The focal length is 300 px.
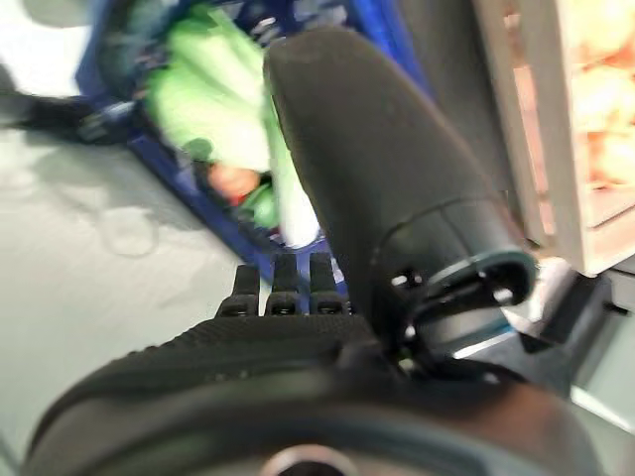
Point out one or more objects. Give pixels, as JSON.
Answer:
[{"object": "greens", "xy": [213, 100]}]

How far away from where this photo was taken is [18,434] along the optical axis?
52.6cm
